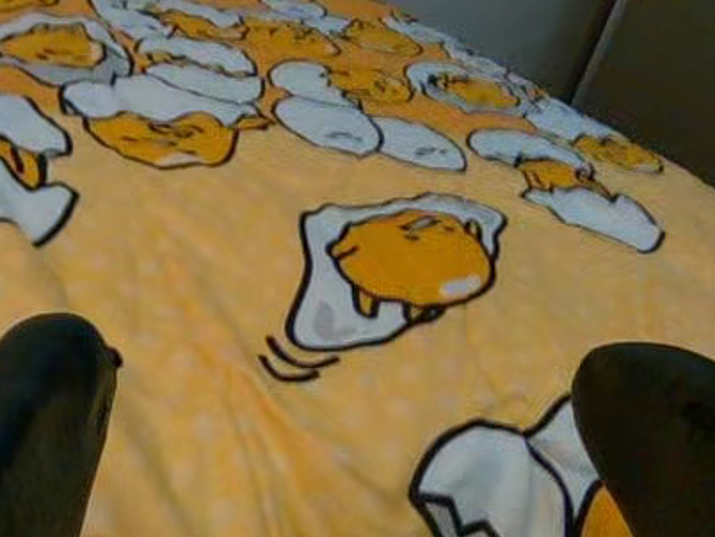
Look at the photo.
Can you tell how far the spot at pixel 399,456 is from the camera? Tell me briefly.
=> Estimated at 362mm.
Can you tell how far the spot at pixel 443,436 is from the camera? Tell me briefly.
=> Estimated at 382mm.
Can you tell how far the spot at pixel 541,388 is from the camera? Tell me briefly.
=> Estimated at 435mm.
